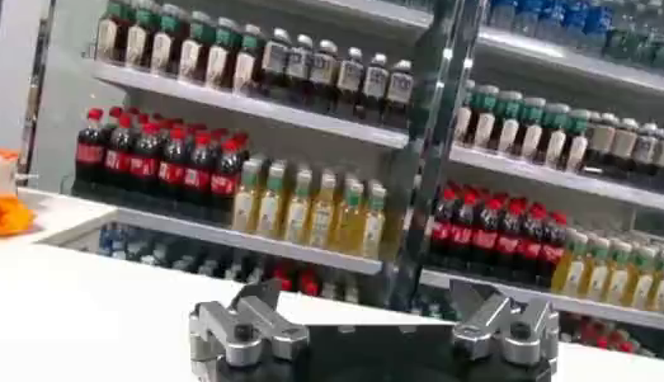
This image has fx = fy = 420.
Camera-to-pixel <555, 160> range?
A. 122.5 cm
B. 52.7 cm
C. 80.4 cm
A
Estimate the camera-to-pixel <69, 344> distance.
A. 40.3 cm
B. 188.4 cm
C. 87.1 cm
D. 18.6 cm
A
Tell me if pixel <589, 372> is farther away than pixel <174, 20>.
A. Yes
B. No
B
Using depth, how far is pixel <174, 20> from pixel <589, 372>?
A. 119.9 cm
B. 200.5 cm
A
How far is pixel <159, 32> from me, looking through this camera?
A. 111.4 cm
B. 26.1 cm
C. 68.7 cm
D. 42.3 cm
A
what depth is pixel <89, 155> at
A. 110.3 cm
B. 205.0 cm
A
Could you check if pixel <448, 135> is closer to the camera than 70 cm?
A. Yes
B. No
B
